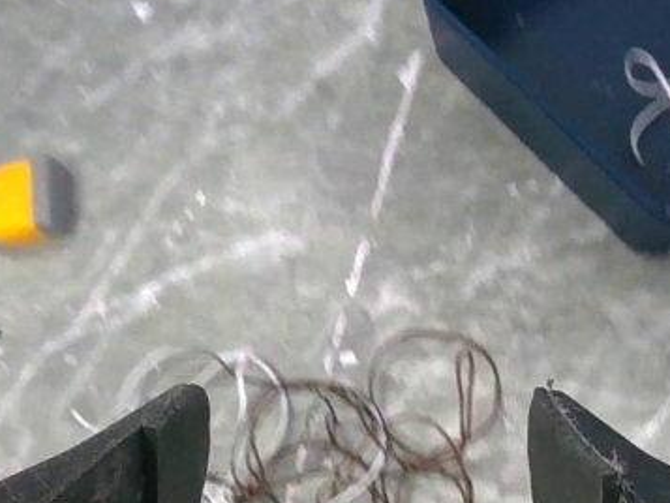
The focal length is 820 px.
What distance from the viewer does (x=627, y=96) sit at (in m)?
0.419

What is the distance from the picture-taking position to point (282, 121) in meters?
0.471

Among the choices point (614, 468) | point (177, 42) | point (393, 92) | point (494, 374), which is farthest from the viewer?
point (177, 42)

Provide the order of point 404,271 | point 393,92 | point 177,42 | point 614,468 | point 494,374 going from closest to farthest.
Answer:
point 614,468
point 494,374
point 404,271
point 393,92
point 177,42

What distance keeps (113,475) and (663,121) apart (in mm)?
376

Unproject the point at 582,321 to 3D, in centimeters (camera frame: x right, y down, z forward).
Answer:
(12.2, 3.4, 39.0)

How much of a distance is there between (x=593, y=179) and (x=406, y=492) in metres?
0.173

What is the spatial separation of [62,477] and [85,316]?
37.9 centimetres

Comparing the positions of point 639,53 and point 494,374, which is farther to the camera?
point 639,53

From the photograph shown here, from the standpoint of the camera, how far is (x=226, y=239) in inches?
17.95

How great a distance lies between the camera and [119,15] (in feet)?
1.722

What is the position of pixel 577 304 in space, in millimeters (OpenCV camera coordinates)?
(120, 26, 394)

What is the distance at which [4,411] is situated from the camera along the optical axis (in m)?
0.457

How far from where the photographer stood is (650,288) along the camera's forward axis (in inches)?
15.23

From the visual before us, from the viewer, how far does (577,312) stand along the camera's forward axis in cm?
39.3

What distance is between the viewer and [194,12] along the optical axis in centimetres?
51.1

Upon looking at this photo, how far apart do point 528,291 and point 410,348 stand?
0.066m

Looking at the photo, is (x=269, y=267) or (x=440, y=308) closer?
(x=440, y=308)

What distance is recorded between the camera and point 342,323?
0.422 metres

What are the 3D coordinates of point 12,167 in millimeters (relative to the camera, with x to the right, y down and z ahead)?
(-182, -46, 480)

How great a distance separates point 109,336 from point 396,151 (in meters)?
0.187

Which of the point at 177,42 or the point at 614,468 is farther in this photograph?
the point at 177,42

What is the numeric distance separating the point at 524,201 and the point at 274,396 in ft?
0.536
